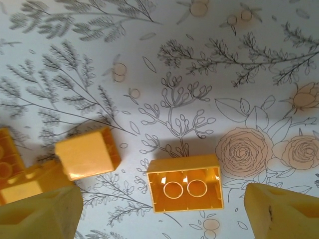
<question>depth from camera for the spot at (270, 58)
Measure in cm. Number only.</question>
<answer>12.6</answer>
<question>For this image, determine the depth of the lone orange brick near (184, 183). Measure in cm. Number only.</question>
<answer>13.7</answer>
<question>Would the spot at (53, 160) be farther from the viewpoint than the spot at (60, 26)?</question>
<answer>yes</answer>
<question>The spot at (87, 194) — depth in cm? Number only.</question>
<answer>16.5</answer>
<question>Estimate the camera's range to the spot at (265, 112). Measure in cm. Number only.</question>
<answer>13.4</answer>
